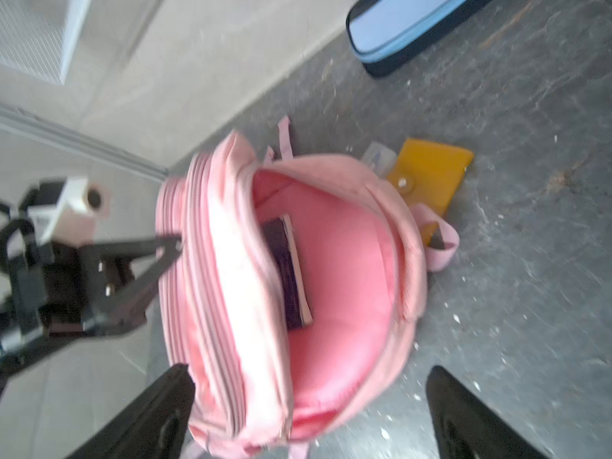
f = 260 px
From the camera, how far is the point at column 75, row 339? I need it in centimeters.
19.7 centimeters

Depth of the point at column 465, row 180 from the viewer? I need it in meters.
0.276 meters

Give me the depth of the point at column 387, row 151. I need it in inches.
13.5 inches

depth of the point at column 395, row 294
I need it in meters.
0.209 meters

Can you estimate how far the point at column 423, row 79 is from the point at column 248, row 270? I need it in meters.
0.317 meters

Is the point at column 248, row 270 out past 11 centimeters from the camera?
yep

